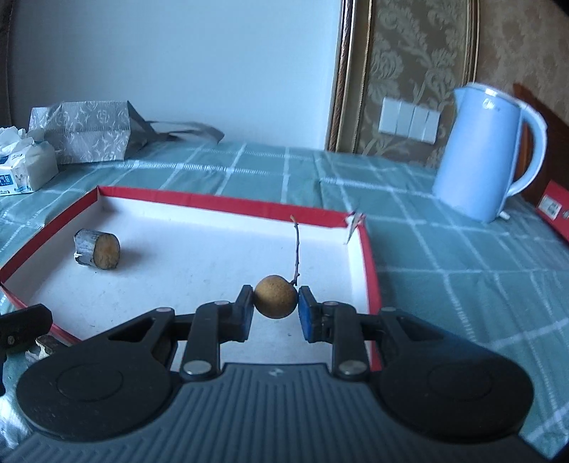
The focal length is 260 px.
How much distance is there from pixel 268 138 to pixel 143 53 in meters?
0.452

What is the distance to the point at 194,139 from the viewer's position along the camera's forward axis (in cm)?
54.6

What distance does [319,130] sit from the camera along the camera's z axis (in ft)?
2.184

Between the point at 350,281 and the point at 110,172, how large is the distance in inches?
16.54

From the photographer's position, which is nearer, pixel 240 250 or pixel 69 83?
pixel 240 250

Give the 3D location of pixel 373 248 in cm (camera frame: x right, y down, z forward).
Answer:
(10.9, 2.4, 27.7)

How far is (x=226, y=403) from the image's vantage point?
0.147 ft

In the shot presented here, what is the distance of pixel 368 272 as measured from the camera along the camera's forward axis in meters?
0.200

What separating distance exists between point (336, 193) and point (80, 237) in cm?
33.5

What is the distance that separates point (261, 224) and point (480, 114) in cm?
40.4

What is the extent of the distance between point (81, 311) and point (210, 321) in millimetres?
165

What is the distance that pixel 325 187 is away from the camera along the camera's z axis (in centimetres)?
39.9

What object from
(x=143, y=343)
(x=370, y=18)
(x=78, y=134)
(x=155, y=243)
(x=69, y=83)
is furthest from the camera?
(x=69, y=83)

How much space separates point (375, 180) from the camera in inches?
17.65

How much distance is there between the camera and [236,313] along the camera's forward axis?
0.096m

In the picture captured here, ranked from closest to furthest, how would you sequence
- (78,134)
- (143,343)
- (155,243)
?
(143,343)
(155,243)
(78,134)

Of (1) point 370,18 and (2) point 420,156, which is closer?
(1) point 370,18

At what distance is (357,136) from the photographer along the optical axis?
61.5 cm

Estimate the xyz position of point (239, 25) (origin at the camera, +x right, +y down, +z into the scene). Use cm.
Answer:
(-8.8, -51.1, 53.1)

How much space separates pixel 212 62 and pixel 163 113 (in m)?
0.200

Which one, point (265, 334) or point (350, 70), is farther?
point (350, 70)

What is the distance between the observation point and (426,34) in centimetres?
45.7

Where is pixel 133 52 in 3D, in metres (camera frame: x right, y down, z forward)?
(-0.407, -0.501, 0.563)
